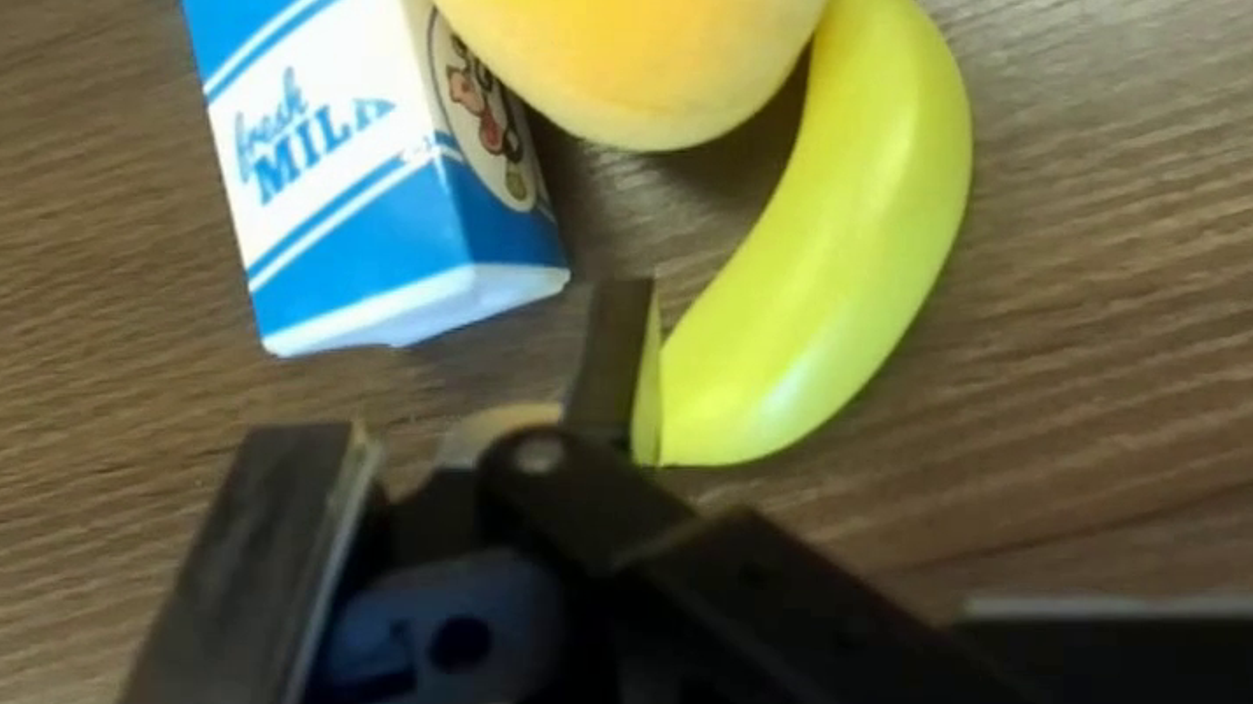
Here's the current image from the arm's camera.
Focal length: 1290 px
Query: The banana — real length? Measure in centimetres. Digits only.
Result: 8.1
Query: Width of the banana please. Measure in centimetres. Digits only.
Result: 3.0
Query: If I'm looking through this camera, how far away is the milk carton? Measure in centimetres. Digits only.
Result: 20.3
